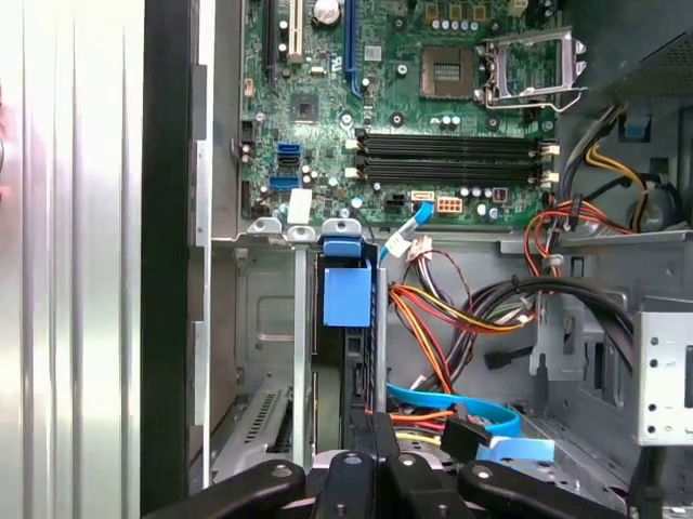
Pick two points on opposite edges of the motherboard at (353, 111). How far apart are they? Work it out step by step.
Physical span ≈ 24.2 cm
Edge pixels: (242, 110), (555, 113)
Apparent span = √((555 − 242)² + (113 − 110)²) = 313 px
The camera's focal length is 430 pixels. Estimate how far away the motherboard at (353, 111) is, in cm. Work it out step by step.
Distance = focal length × physical span ÷ apparent span = 430 × 24.2 ÷ 313 = 33.2 cm
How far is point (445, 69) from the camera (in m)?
0.330
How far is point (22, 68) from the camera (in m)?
0.339
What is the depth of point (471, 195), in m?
0.330
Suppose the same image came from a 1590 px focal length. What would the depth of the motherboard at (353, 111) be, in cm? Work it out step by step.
Distance = focal length × physical span ÷ apparent span = 1590 × 24.2 ÷ 313 = 122.9 cm
